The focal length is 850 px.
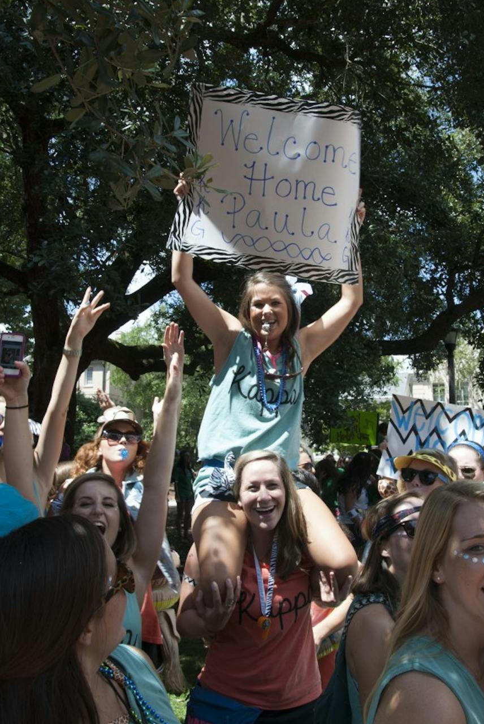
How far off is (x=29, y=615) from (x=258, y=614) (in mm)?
1614

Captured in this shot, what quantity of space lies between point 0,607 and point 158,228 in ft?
23.4

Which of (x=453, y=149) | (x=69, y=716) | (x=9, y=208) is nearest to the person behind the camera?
(x=69, y=716)

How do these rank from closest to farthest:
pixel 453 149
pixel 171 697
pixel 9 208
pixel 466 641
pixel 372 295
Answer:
1. pixel 466 641
2. pixel 171 697
3. pixel 372 295
4. pixel 453 149
5. pixel 9 208

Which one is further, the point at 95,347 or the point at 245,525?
the point at 95,347

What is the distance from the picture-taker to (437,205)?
1047 cm

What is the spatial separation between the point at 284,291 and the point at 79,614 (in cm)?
204

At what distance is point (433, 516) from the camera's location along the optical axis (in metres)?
2.20

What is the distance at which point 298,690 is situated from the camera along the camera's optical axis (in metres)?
3.23

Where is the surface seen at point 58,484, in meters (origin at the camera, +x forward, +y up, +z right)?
(4.79, -0.69, -1.03)

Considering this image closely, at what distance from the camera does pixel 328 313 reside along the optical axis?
3846 mm

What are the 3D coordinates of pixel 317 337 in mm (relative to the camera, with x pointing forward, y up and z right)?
(3796, 110, 338)

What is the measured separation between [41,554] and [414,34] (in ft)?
30.5

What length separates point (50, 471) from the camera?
339cm

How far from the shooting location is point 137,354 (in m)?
12.9

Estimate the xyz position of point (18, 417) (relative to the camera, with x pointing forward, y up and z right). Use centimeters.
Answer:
(316, -20, -83)

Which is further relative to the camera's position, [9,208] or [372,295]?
[9,208]

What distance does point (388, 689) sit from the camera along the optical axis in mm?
1903

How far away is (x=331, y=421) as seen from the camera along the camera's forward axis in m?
9.42

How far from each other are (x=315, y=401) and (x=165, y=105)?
3.49m

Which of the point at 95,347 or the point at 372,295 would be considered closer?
the point at 372,295

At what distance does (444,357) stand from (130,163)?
12.9m

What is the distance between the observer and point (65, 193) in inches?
334
